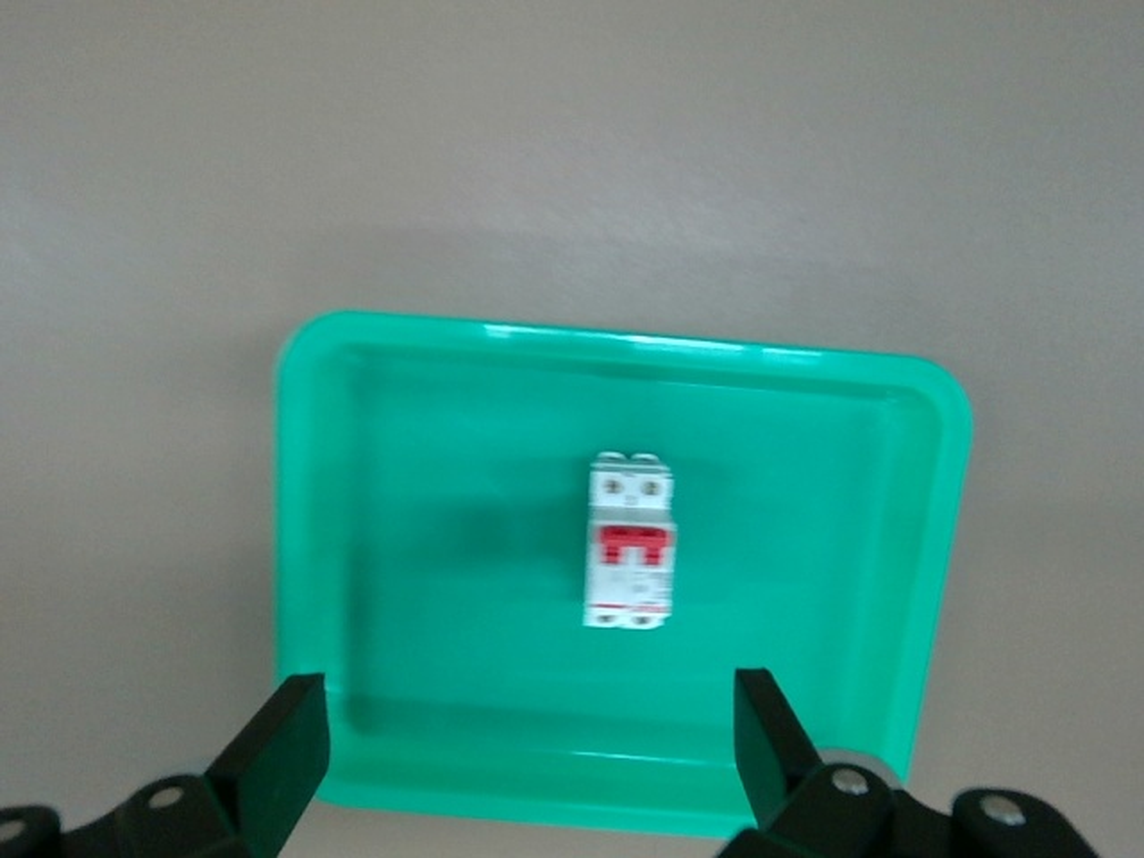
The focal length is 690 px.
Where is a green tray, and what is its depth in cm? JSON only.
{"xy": [320, 537], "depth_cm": 35.8}
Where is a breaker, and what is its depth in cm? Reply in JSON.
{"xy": [630, 544], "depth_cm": 30.2}
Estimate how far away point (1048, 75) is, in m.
0.330
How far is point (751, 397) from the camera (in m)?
0.359
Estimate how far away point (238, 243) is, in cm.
34.8
